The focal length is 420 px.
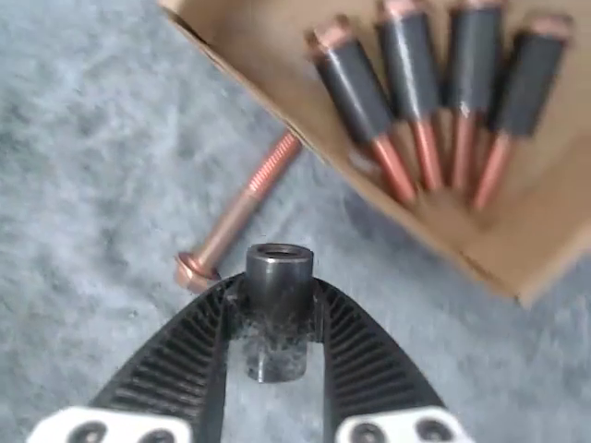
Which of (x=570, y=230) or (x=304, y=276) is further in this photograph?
(x=570, y=230)

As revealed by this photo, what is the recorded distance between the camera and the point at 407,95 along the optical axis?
0.501ft

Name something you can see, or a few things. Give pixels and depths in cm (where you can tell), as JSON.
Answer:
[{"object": "loose copper bolt", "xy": [243, 211], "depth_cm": 17.3}, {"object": "black sleeve", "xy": [276, 317], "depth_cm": 11.0}, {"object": "cardboard box", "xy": [276, 111]}]

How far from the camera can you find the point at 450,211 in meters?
0.176

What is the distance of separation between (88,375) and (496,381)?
0.601ft

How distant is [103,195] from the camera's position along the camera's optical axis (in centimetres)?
17.0

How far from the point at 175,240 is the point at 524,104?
0.479 ft

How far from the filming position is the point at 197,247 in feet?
0.584

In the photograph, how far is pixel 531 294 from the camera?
144mm

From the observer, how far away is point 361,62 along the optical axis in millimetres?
151

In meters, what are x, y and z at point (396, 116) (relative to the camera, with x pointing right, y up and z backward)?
(0.035, 0.041, -0.160)

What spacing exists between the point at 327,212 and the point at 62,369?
0.136 m

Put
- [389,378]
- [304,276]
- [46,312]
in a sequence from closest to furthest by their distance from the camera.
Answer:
[389,378]
[304,276]
[46,312]

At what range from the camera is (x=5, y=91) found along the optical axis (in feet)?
0.526

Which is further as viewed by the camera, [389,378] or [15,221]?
[15,221]

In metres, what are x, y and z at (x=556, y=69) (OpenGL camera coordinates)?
(0.091, 0.055, -0.151)

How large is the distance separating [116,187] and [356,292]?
11.0 cm

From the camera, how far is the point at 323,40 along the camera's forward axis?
14.9 centimetres
